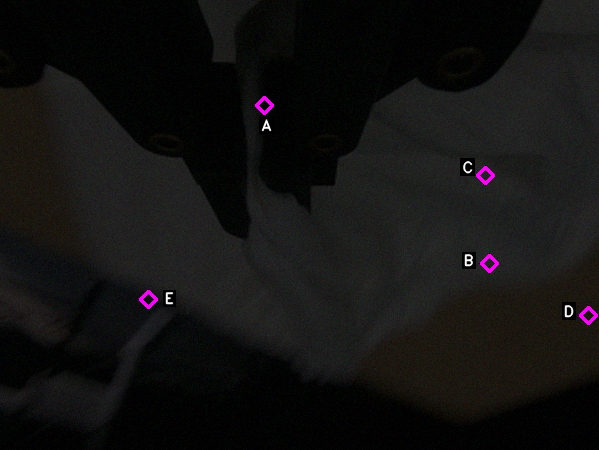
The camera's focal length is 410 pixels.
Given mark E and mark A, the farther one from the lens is mark E.
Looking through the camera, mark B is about 385 millimetres away.
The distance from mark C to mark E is 1544 millimetres.
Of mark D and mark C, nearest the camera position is mark C.
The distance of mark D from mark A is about 499 millimetres.
